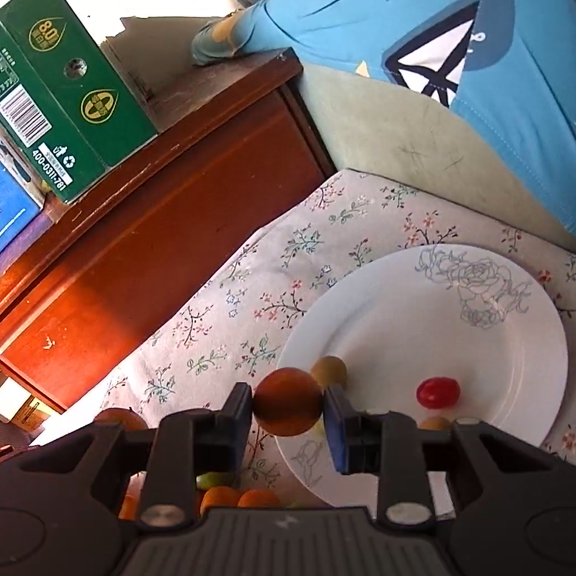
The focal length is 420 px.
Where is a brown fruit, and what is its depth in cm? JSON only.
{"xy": [289, 395], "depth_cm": 14.1}
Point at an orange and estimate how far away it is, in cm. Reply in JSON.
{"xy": [221, 496], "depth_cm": 24.8}
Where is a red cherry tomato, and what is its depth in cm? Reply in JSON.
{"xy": [438, 392], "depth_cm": 22.7}
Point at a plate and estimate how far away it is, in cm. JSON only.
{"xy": [457, 311], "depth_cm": 27.3}
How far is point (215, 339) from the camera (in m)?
0.396
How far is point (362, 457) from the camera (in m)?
0.097
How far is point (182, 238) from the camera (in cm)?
43.3
